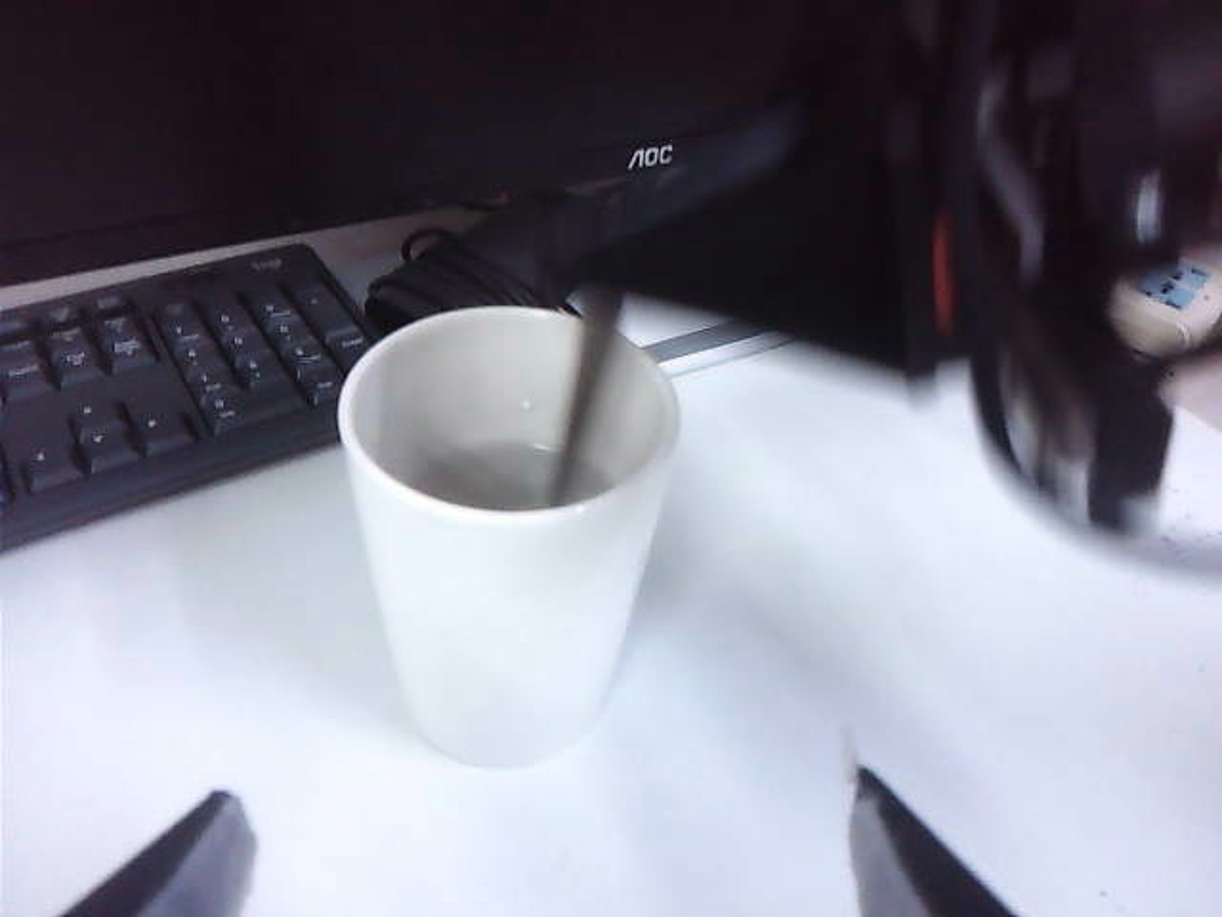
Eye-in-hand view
Prompt: If this photo were printed on thin paper and viewed from the printed side, on which side would the black keyboard at (155, 386) be: left or right?
Response: left

Prompt: To get the black keyboard at (155, 386) out of the picture by the shortest sideways route, do I slide it right or left?
Response: left

